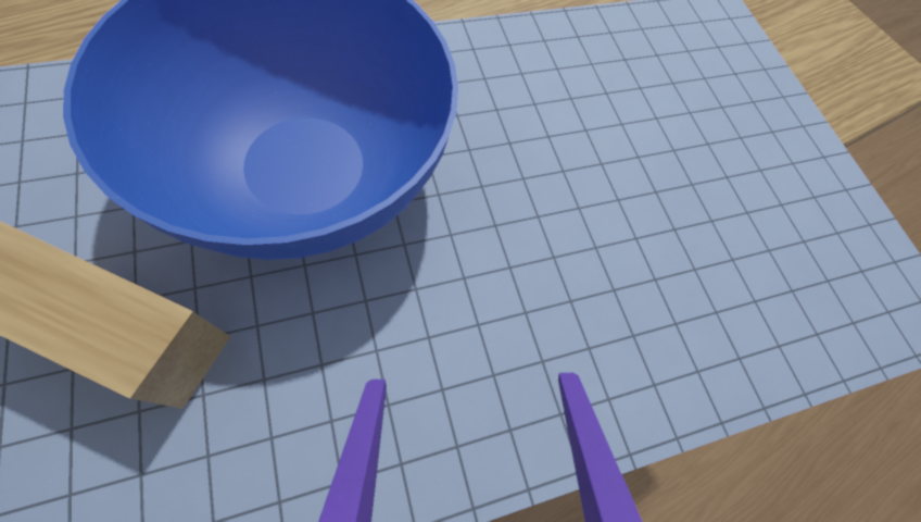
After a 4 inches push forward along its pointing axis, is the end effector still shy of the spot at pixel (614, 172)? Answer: Yes.
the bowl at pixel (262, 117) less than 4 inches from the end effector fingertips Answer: No.
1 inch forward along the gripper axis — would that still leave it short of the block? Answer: Yes.
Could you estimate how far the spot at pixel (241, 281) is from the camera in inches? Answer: 10.7 inches.
